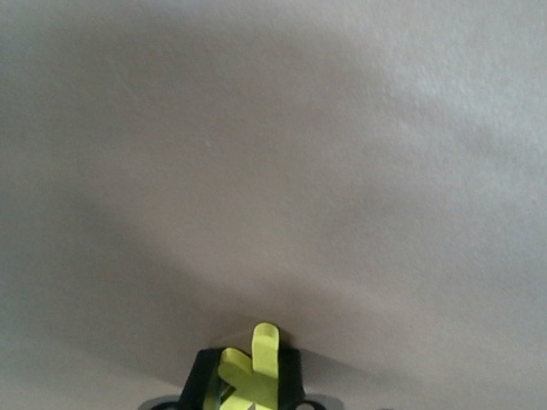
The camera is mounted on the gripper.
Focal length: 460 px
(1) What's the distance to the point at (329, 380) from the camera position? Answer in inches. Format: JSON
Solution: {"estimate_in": 6.2}
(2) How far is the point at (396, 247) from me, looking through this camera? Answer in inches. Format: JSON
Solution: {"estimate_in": 5.7}
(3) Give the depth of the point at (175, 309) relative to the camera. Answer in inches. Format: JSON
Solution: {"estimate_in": 6.0}
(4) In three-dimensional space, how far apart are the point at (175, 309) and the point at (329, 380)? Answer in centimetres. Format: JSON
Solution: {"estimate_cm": 5.9}
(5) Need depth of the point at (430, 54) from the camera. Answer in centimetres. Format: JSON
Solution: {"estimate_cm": 12.8}
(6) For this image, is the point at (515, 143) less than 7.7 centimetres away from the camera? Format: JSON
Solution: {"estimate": false}
